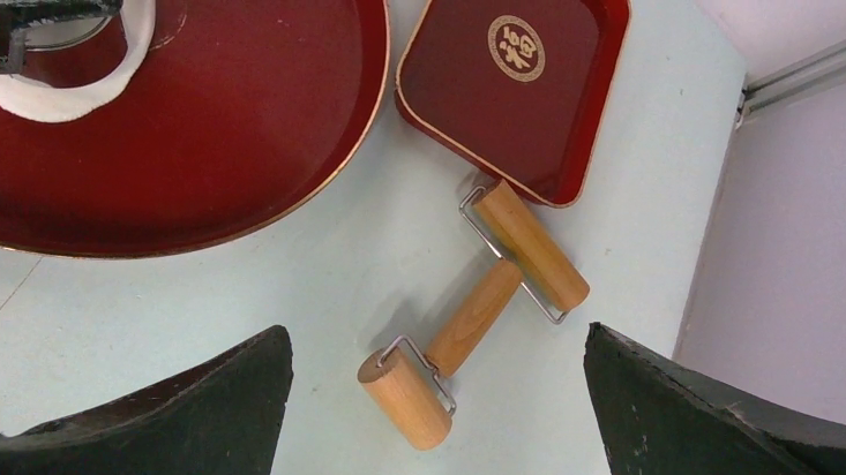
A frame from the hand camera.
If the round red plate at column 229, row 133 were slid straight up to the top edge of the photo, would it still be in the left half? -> yes
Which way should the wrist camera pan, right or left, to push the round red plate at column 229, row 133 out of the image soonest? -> right
